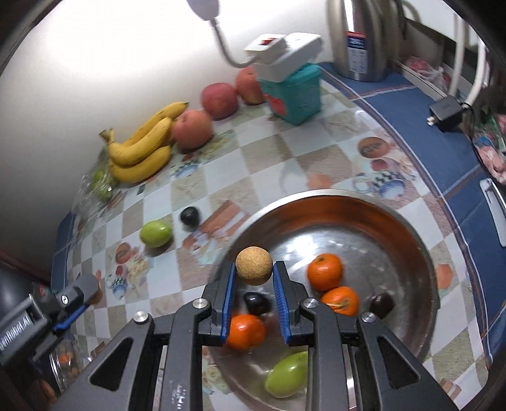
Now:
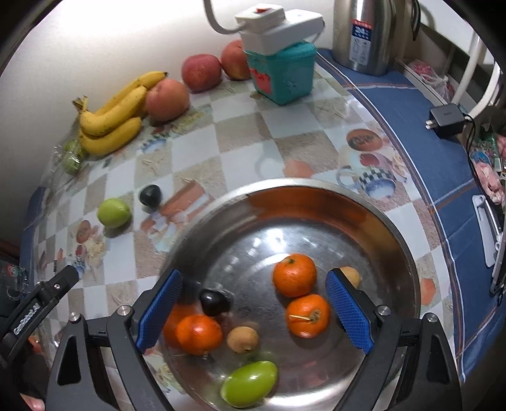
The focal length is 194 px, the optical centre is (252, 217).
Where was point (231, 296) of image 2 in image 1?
[270, 297]
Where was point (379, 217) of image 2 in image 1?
[392, 215]
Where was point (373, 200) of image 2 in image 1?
[386, 201]
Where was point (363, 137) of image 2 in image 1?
[372, 145]
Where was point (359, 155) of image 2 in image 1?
[370, 162]
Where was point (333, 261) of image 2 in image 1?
[357, 257]
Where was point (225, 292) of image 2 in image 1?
[265, 294]
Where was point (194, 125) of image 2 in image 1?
[222, 150]
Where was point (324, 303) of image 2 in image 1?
[352, 292]
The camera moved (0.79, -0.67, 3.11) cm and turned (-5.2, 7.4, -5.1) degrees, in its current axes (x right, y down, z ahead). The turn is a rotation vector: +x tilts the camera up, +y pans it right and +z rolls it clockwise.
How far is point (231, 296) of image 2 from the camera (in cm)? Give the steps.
In image 1: (270, 297)
Lens distortion: small
Corrected for the turn = (270, 297) rotated by (5.2, -7.4, 5.1) degrees = (239, 277)
Parallax in y = 277 - 296 = -19 px
Pixels from centre = 277 - 217 = 60 px
Depth = (focal length * move down - pixels from centre * move ahead) / parallax = (194 * (-0.67) - 60 * 3.11) / (-19) = (-129.98 - 186.6) / (-19) = -316.58 / (-19) = 16.7 cm
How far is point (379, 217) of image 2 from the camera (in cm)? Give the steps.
In image 1: (392, 215)
Lens distortion: too large to triangulate
Depth ~ 14.0 cm
